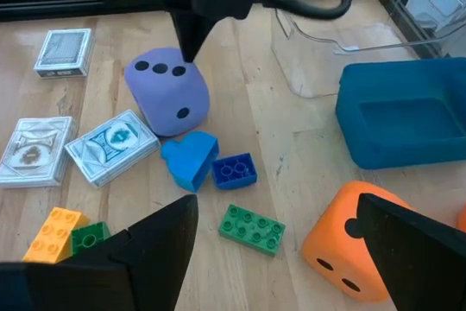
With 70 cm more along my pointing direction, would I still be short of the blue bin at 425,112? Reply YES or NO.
NO.

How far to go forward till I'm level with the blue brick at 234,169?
19.8 cm.

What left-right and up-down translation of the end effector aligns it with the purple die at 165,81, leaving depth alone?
Left 10.6 cm; up 2.6 cm.

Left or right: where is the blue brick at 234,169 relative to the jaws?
Left.

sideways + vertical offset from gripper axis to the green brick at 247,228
Left 1.4 cm; down 11.3 cm.

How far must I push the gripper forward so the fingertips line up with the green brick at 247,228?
14.7 cm.

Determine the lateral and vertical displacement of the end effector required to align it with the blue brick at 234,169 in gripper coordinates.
Left 2.9 cm; down 6.9 cm.

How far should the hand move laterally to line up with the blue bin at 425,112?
Right 24.3 cm.

